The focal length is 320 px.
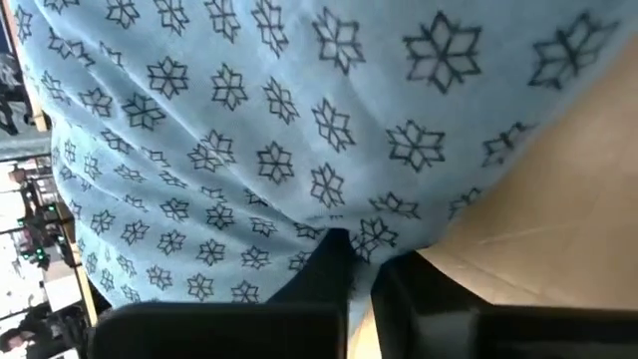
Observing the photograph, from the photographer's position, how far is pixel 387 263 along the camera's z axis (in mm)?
78

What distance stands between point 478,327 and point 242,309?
1.11 inches

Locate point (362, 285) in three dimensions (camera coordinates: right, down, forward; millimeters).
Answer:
(12, 29, 92)

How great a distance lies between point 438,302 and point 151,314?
4.7cm

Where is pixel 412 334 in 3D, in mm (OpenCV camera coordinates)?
(17, 28, 60)

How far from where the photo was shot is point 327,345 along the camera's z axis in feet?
0.12

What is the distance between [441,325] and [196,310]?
0.04 metres

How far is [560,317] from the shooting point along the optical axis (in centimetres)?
3.5

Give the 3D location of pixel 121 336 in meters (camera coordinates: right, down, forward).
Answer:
(-0.023, 0.018, 0.037)

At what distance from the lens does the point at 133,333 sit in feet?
0.12

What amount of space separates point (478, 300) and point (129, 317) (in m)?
0.06

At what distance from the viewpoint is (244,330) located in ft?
0.12

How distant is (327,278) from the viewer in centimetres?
6.8

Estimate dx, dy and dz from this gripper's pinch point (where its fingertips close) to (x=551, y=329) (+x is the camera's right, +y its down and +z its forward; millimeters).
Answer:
(16, -3, -74)

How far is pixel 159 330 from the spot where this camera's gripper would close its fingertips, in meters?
0.08

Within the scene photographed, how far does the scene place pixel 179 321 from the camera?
36 millimetres

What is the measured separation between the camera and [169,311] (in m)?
0.04

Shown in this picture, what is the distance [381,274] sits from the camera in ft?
0.26
